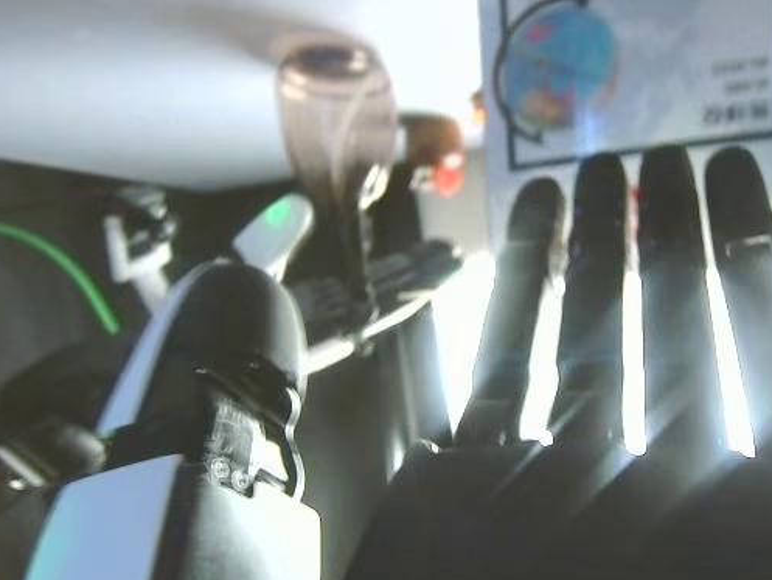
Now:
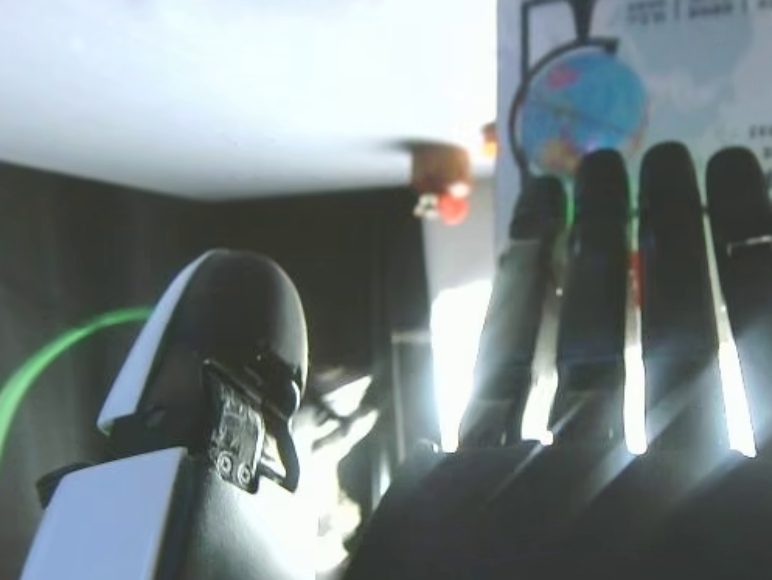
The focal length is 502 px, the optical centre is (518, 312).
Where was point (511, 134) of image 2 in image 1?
[496, 89]
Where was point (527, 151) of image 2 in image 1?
[511, 104]
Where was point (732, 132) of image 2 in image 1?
[696, 72]
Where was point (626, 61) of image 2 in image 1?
[597, 12]
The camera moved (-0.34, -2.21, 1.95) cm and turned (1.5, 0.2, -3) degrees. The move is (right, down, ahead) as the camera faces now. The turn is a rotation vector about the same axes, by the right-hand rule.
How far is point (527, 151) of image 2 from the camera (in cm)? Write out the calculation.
In image 1: (511, 104)
Lens distortion: small
Corrected for the turn = (511, 104) rotated by (-1.5, -0.2, 3) degrees = (520, 119)
Shift in y = 119 − 151 = -32 px
Pixels from centre = 119 − 312 = -193 px
Depth = (focal length × move down − pixels from centre × move ahead) / shift = (502 × (-2.21) − (-193) × 1.95) / (-32) = (-1109.42 − (-376.35)) / (-32) = -733.07 / (-32) = 22.9 cm
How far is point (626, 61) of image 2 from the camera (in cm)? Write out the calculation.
In image 1: (597, 12)
Lens distortion: small
Corrected for the turn = (597, 12) rotated by (-1.5, -0.2, 3) degrees = (609, 34)
Shift in y = 34 − 61 = -27 px
Pixels from centre = 34 − 312 = -278 px
Depth = (focal length × move down − pixels from centre × move ahead) / shift = (502 × (-2.21) − (-278) × 1.95) / (-27) = (-1109.42 − (-542.1)) / (-27) = -567.32 / (-27) = 21.0 cm
